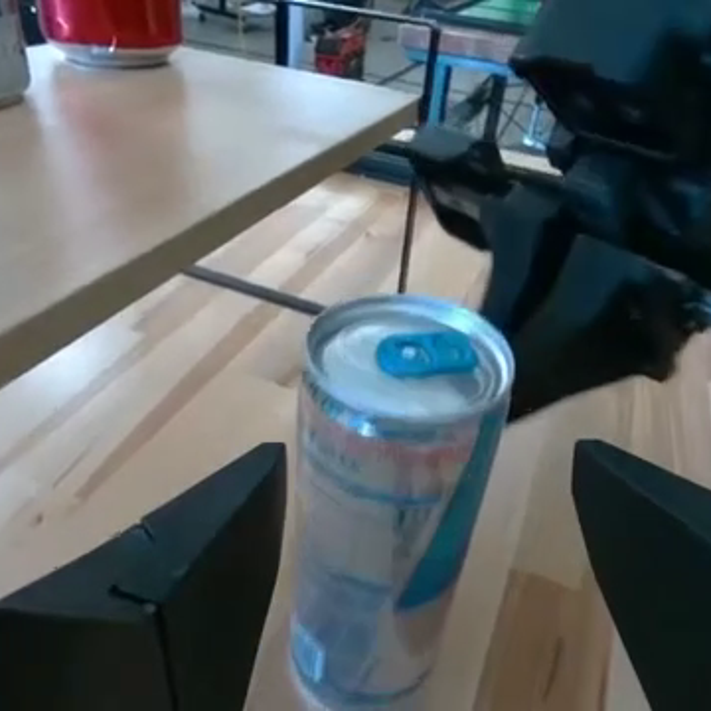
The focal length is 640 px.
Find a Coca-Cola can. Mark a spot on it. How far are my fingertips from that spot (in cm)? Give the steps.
Where the fingertips would meet: at (437, 473), depth: about 11.0 cm
Coca-Cola can: at (111, 32), depth: about 29.4 cm
Ahead = object depth - fingertip depth = 29.4 - 11.0 = 18.4 cm
Right of the fingertips: about -13.4 cm
Down from the fingertips: about -17.2 cm
Total distance = sqrt(ahead^2 + right^2 + down^2) = sqrt(18.4^2 + (-13.4)^2 + (-17.2)^2) = 28.5 cm
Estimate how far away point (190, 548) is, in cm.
6.8
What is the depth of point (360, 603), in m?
0.163
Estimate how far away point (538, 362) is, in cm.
19.7
